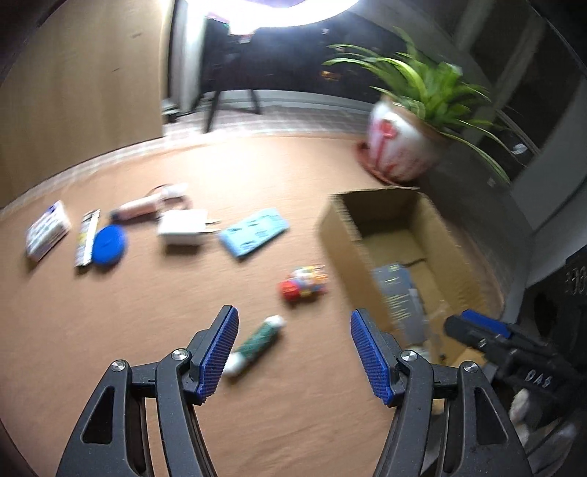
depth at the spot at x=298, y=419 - 6.6 inches
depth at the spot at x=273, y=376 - 7.4 inches
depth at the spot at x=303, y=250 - 10.6 inches
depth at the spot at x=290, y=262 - 10.1 inches
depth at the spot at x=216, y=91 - 12.4 inches
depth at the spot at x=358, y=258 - 8.4 inches
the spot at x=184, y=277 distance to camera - 8.4 inches
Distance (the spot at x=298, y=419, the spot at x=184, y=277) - 7.2 inches
